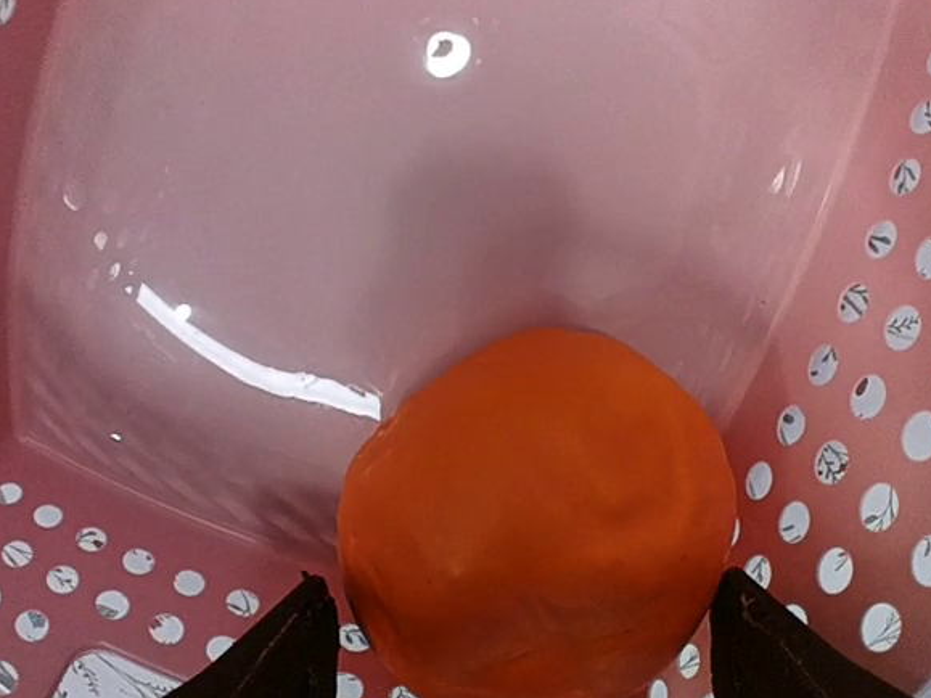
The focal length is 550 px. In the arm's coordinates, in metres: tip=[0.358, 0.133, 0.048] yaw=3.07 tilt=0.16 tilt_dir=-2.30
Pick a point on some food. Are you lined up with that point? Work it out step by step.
Food: pixel (539, 507)
Where the gripper would land: (522, 603)
Error right in the picture ≈ 0.002 m
Error up in the picture ≈ 0.026 m
Picture right, in the arm's axes = (cos(yaw), sin(yaw)) = (cos(3.07), sin(3.07)) = (-0.997, 0.072)
Picture up, in the arm's axes = (-sin(yaw), cos(yaw)) = (-0.072, -0.997)
Move = error right × picture right + error up × picture up = 0.002 × (-0.997, 0.072) + 0.026 × (-0.072, -0.997) = (-0.004, -0.026) m
Goal = tip + move = (0.358, 0.133) + (-0.004, -0.026) = (0.354, 0.107) m
Distance to move = √((-0.004)² + (-0.026)²) = 0.026 m
Lined up (within 0.02 m)? 0.026 ≥ 0.02, so no
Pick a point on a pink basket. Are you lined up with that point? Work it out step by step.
Pink basket: pixel (304, 169)
Where the gripper would land: (522, 603)
Error right in the picture ≈ -0.039 m
Error up in the picture ≈ 0.076 m
Picture right, in the arm's axes = (cos(yaw), sin(yaw)) = (cos(3.07), sin(3.07)) = (-0.997, 0.072)
Picture up, in the arm's axes = (-sin(yaw), cos(yaw)) = (-0.072, -0.997)
Move = error right × picture right + error up × picture up = -0.039 × (-0.997, 0.072) + 0.076 × (-0.072, -0.997) = (0.033, -0.079) m
Goal = tip + move = (0.358, 0.133) + (0.033, -0.079) = (0.391, 0.054) m
Distance to move = √(0.033² + (-0.079)²) = 0.086 m
Lined up (within 0.02 m)? 0.086 ≥ 0.02, so no
